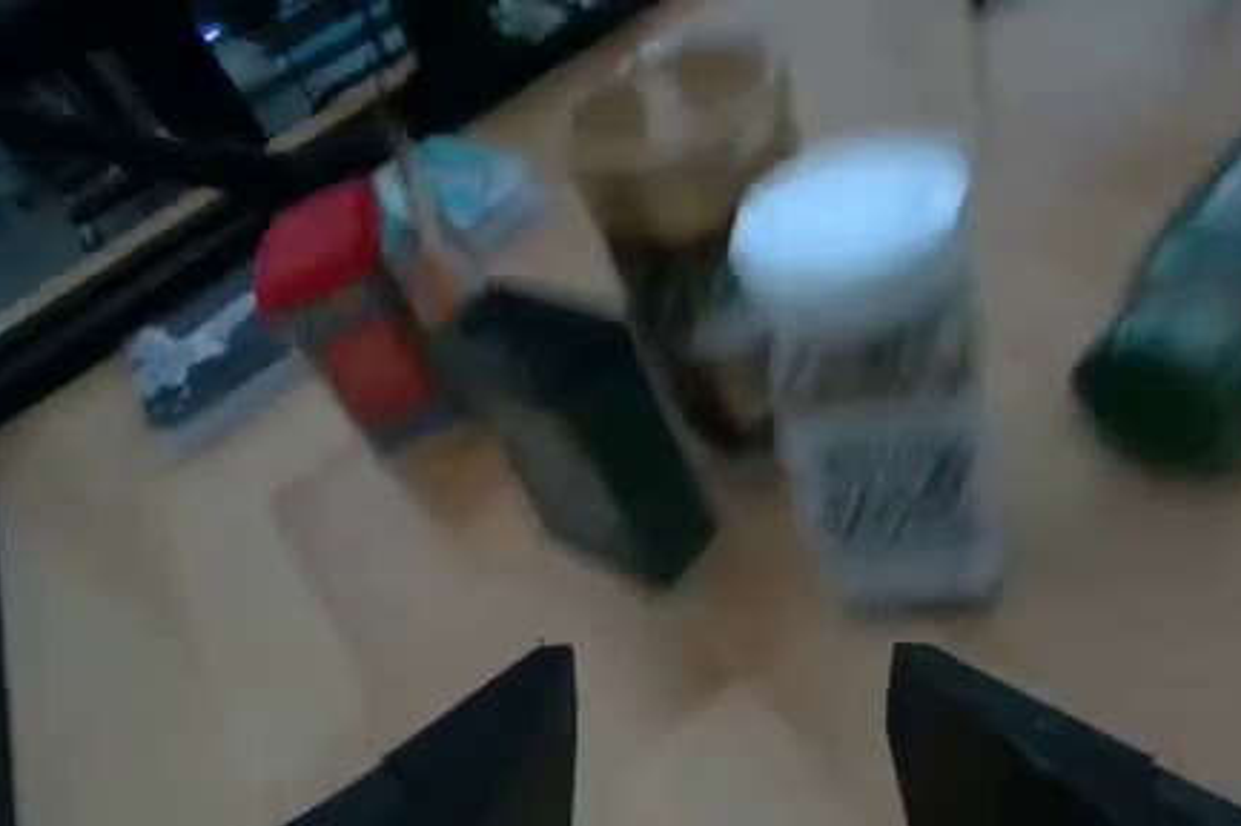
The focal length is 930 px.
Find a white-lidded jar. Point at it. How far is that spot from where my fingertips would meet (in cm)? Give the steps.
Where the fingertips would meet: pixel (730, 679), depth: about 10.9 cm
White-lidded jar: pixel (849, 248), depth: about 17.4 cm
Ahead = object depth - fingertip depth = 17.4 - 10.9 = 6.5 cm
Right of the fingertips: about 2.9 cm
Down from the fingertips: about -7.0 cm
Total distance = sqrt(ahead^2 + right^2 + down^2) = sqrt(6.5^2 + 2.9^2 + (-7.0)^2) = 10.0 cm
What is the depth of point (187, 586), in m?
0.360
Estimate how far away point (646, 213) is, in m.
0.230
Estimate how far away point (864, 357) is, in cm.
18.2
